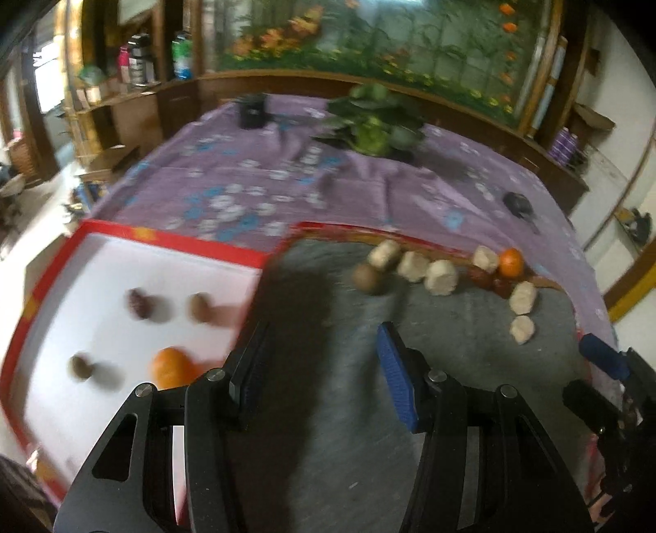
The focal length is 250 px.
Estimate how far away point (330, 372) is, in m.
0.164
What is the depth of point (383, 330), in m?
0.110
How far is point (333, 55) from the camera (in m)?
0.913
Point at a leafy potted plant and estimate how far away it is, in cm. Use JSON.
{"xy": [376, 121], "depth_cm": 32.3}
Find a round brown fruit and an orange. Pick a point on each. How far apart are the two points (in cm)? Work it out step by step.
Round brown fruit: at (367, 280), depth: about 19.9 cm
Orange: at (511, 261), depth: about 21.5 cm
Offset across the image: about 16.4 cm
Depth offset = 21.5 - 19.9 = 1.6 cm
Straight-line distance = sqrt(offset across the image^2 + depth offset^2) = sqrt(16.4^2 + 1.6^2) = 16.5 cm
